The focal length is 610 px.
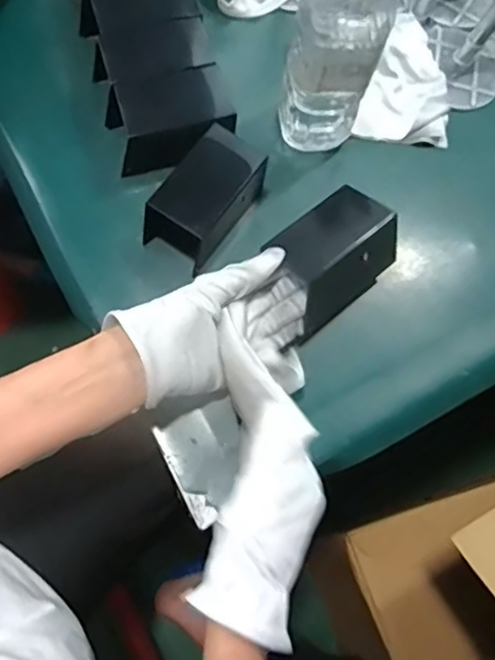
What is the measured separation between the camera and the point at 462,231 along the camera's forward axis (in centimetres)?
57.0

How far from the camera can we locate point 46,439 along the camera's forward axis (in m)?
0.401

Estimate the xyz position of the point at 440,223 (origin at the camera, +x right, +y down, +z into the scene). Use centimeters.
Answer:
(17.7, -9.9, 56.9)

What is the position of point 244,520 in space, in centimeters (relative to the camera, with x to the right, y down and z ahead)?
(-0.2, 11.2, 37.0)

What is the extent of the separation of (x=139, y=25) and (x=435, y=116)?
289 millimetres

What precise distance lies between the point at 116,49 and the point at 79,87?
0.061 metres

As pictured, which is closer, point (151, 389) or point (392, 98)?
point (151, 389)

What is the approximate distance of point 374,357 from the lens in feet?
1.684

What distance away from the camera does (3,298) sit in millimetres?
1064

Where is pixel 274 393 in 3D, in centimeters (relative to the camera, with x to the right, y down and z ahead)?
(1.7, 3.9, 38.8)

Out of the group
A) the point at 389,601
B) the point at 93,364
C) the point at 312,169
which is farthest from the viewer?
the point at 389,601

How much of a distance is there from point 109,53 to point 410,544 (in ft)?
2.320

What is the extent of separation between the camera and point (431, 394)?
0.513m

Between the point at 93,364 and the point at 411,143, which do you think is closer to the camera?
the point at 93,364

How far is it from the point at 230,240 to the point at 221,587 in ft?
0.914

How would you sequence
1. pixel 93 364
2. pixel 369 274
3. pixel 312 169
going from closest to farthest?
pixel 93 364
pixel 369 274
pixel 312 169

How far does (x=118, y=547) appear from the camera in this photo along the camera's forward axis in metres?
0.595

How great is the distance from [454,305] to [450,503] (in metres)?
0.415

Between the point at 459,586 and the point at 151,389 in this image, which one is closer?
the point at 151,389

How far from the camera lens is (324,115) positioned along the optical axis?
0.516 metres

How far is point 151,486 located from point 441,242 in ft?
1.163

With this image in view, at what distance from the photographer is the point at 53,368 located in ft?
1.334

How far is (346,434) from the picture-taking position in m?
0.489
